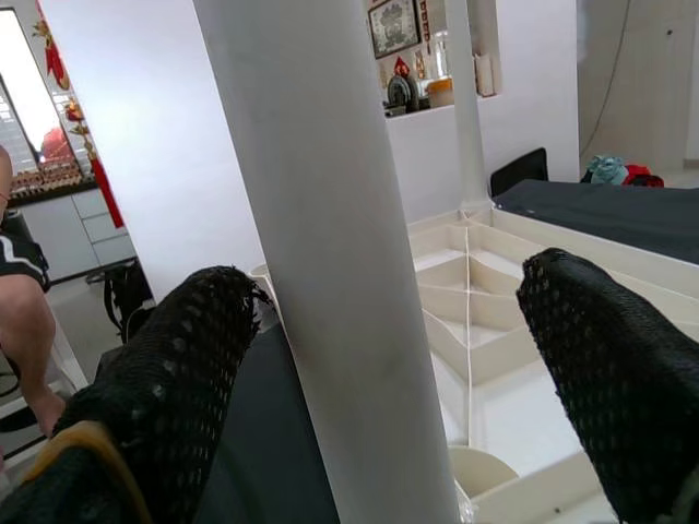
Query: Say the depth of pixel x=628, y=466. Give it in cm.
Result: 6.4 cm
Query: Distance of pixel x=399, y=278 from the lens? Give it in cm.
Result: 9.5 cm
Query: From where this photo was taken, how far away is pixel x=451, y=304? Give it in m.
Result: 0.427 m
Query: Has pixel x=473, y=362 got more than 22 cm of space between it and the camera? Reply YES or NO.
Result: YES
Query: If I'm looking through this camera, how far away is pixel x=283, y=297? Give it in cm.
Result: 9.7 cm
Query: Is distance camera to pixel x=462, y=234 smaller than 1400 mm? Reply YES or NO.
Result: YES
